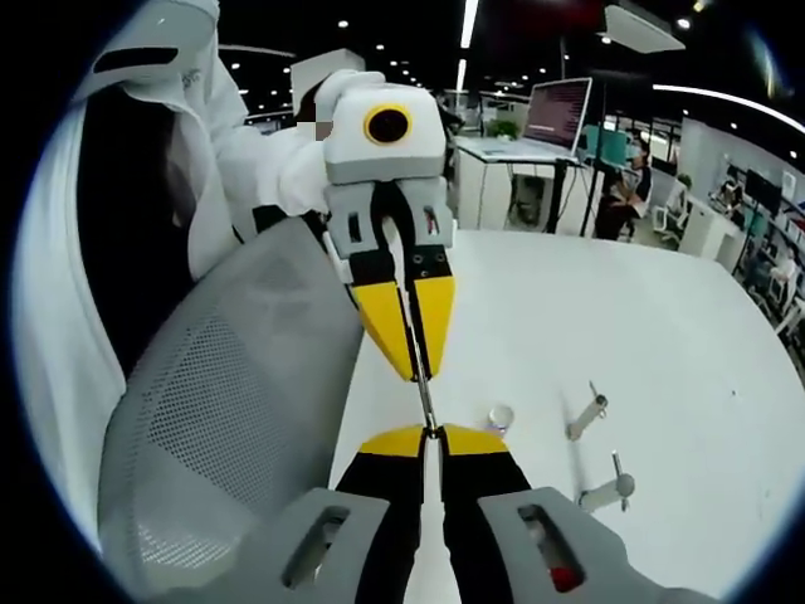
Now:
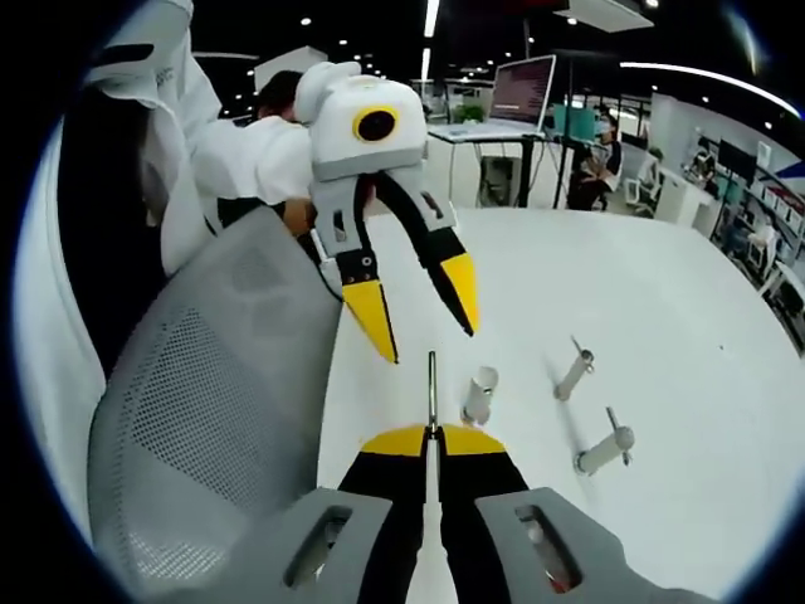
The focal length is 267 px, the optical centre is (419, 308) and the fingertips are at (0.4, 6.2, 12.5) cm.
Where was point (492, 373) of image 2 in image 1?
[508, 411]
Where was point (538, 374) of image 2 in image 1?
[553, 408]
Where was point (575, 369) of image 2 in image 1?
[588, 412]
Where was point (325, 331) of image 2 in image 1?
[347, 346]
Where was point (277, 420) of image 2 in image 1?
[293, 428]
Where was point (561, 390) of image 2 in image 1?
[573, 430]
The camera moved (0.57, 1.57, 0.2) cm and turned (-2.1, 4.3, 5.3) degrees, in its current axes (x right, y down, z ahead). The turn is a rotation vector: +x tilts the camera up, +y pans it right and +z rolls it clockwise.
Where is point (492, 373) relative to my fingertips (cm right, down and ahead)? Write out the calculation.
Same point in image 1: (508, 411)
Lens distortion: too large to triangulate
Depth by eye ~ 18.0 cm
Right of the camera ~ 5.2 cm
Down from the camera ~ 4.6 cm
Offset = (right, down, depth) - fingertips = (5.2, 4.6, 18.0) - (0.4, 6.2, 12.5) = (4.8, -1.6, 5.5) cm
Is that point where the fingertips would close? no
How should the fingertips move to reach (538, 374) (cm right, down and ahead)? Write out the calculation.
Same point in image 1: (553, 408)
Lens distortion: too large to triangulate
Depth by eye ~ 24.7 cm
Right of the camera ~ 12.2 cm
Down from the camera ~ 6.7 cm
Offset = (right, down, depth) - fingertips = (12.2, 6.7, 24.7) - (0.4, 6.2, 12.5) = (11.8, 0.5, 12.2) cm
Is that point where the fingertips would close? no
